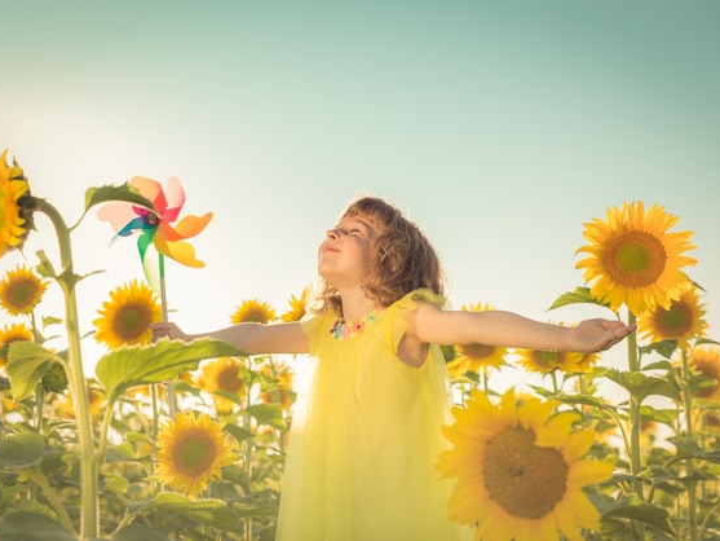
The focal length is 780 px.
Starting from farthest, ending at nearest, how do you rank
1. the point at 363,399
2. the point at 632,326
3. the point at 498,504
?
the point at 363,399 > the point at 632,326 > the point at 498,504

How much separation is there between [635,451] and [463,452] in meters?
1.27

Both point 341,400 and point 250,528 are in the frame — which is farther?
point 250,528

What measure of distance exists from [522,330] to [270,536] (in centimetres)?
182

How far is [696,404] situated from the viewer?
4313 mm

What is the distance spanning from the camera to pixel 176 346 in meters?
1.53

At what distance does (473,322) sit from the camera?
7.60 ft

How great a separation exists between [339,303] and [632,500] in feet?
4.55

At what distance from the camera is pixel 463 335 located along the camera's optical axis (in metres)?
2.36

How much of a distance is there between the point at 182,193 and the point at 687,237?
2.01m

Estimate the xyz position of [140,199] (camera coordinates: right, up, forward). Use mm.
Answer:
(-445, 142, 1574)

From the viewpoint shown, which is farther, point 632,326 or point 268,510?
point 268,510

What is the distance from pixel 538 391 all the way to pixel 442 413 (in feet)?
4.14

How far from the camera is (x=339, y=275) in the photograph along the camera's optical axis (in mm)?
2810

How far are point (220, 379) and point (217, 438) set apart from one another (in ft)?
5.22

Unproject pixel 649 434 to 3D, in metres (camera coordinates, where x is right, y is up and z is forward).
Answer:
(2.50, -1.41, 6.80)

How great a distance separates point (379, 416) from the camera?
2.51 m

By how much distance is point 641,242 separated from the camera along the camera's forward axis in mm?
2850

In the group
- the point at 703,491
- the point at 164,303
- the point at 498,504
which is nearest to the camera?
the point at 498,504

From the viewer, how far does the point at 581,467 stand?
1.60m

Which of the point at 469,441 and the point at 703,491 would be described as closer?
the point at 469,441

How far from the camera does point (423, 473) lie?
8.10 ft

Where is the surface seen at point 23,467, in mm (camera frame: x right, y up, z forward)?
(-680, -399, 1568)
